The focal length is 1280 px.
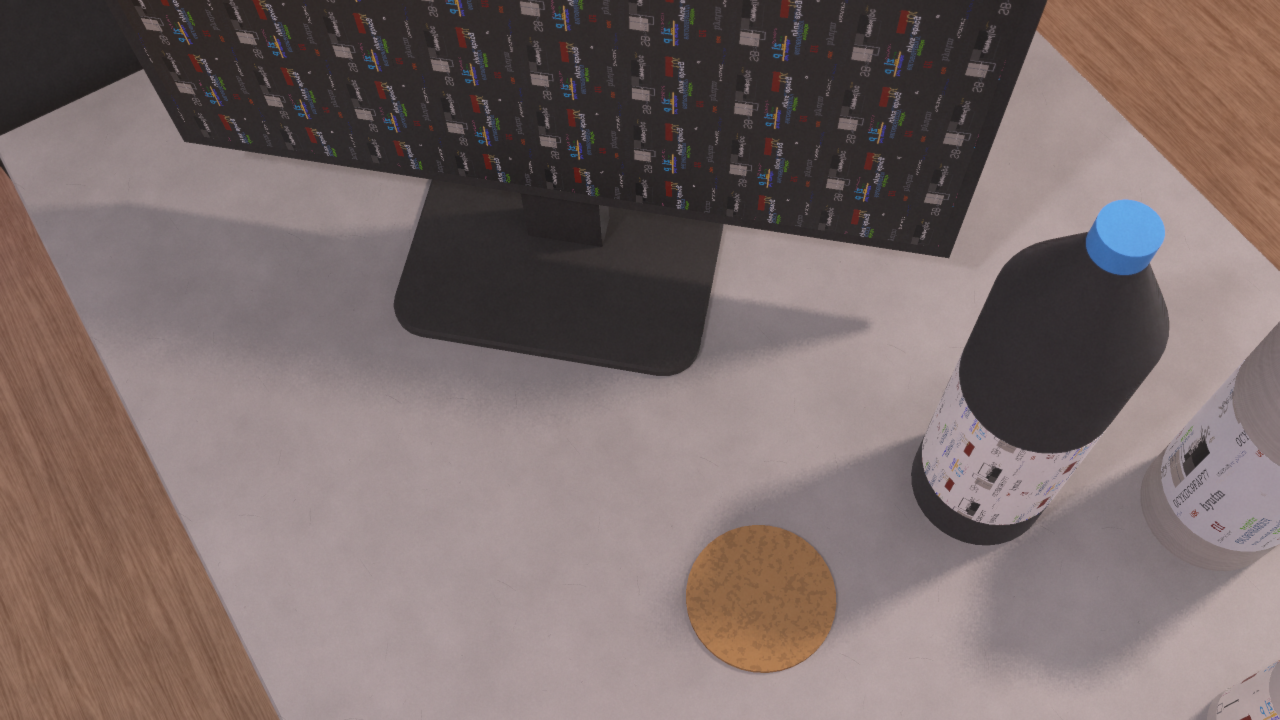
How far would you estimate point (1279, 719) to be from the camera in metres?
0.689

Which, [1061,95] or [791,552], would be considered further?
[1061,95]

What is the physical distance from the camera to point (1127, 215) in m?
0.571

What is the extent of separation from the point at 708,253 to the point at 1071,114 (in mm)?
309

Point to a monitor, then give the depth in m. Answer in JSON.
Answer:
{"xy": [601, 132], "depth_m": 0.781}

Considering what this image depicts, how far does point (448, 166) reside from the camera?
0.848m

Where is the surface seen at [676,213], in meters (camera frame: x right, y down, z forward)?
(0.024, -0.097, 0.846)

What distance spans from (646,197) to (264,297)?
0.962 feet

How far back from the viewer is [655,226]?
92.9 cm

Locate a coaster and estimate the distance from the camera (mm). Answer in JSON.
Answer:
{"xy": [760, 598], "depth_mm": 810}

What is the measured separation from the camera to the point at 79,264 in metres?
0.935

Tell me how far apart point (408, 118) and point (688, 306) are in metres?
0.232

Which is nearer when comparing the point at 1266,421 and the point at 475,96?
the point at 1266,421

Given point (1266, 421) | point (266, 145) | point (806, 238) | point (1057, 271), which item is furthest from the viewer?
point (806, 238)

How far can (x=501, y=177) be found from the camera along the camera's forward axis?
33.36 inches

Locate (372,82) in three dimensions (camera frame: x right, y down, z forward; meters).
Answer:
(-0.163, -0.169, 0.781)

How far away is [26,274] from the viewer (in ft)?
6.642

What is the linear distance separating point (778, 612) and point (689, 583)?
0.059m

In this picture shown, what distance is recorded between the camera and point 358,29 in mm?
738
